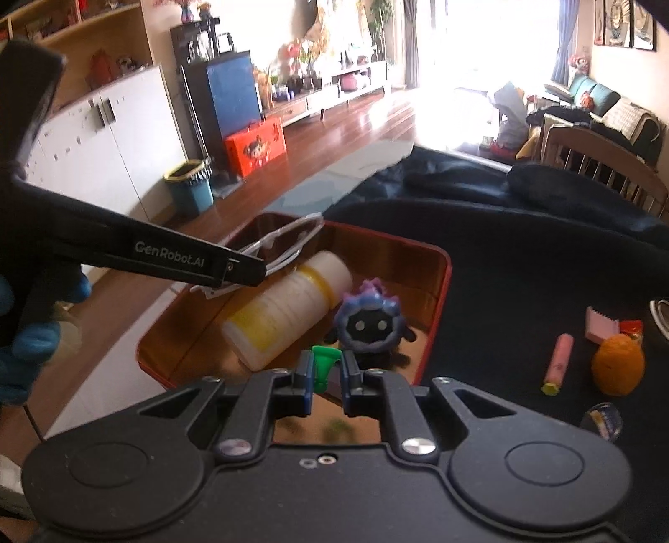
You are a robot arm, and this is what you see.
Q: camera to pixel 176,329 distance pls
No need to be exact. Spell it out.
A: twenty-three centimetres
Q: Estimate the distance between the camera and pixel 241,132. No need to be exact. Spell it out.
A: one hundred ninety-seven centimetres
Q: Please tell me the depth of pixel 510,350 as seen from the camera. No need to be exact. Spell it out.
A: twenty-three centimetres
Q: How far is pixel 399,242 from where the picture was taken? No need to be exact. Spell it out.
A: twenty-five centimetres
Q: Ranking pixel 258,118 and pixel 464,339 by distance from the camera, which comes out farther?
A: pixel 258,118
Q: What's the distance to pixel 236,181 from the camera position? No need to be exact. Spell it out.
A: two hundred one centimetres
